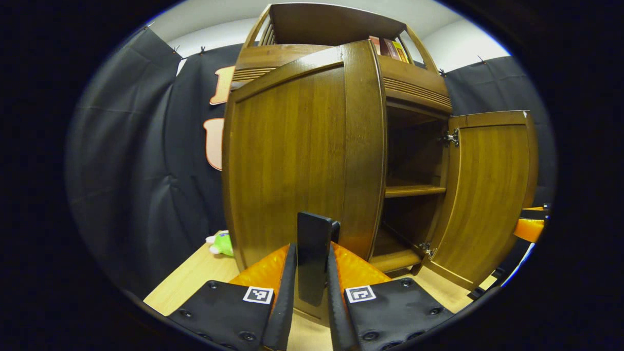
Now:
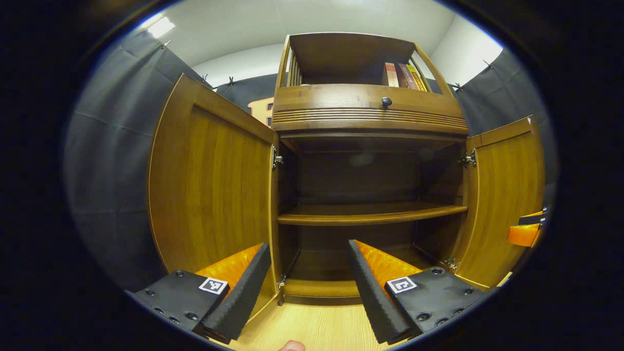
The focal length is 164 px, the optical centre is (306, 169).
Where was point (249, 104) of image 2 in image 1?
[217, 71]
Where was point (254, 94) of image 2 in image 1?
[224, 61]
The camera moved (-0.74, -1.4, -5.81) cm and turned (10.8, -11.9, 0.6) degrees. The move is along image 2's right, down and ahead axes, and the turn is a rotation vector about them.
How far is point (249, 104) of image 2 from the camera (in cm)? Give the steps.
Same point in image 1: (217, 71)
Lens distortion: too large to triangulate
Depth by eye ≈ 99.4 cm
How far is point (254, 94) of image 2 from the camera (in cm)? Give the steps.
Same point in image 1: (224, 61)
Lens distortion: too large to triangulate
Depth by eye ≈ 102.0 cm
